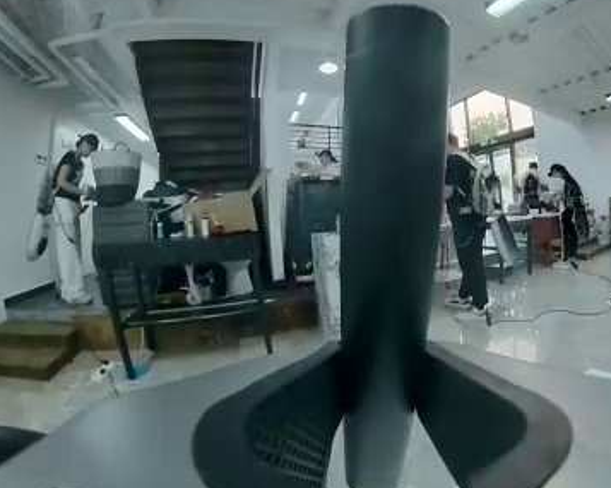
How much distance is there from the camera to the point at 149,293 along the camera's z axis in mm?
3189

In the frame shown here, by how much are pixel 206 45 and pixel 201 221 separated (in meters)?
2.821

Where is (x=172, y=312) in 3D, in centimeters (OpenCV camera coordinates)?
(-141.4, 71.8, 273.9)

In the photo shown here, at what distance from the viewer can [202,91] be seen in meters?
4.138

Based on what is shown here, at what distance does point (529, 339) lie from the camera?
194.8 centimetres

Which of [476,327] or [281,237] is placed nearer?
[476,327]

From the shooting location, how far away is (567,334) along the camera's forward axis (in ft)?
5.782

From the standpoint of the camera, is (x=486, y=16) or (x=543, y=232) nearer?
(x=486, y=16)

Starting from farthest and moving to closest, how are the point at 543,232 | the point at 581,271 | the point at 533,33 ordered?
the point at 543,232
the point at 581,271
the point at 533,33

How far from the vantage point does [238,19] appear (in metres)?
2.870

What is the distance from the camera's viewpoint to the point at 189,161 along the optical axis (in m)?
5.330

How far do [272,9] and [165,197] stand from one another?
3314 millimetres

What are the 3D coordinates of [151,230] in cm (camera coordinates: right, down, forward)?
(-190.7, -13.4, 318.0)

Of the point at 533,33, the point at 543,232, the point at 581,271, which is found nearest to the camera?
the point at 533,33

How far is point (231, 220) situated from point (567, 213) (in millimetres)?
6760

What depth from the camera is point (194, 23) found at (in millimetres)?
2786

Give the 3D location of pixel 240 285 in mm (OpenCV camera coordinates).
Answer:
(-867, 544, 3554)

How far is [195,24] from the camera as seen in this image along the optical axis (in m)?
2.831

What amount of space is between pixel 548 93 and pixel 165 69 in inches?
337.06

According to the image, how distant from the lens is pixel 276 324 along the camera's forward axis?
3.378 meters

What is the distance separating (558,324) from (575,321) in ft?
0.854

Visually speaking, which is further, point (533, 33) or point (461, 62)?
point (461, 62)

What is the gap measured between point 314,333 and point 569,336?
2.918 metres
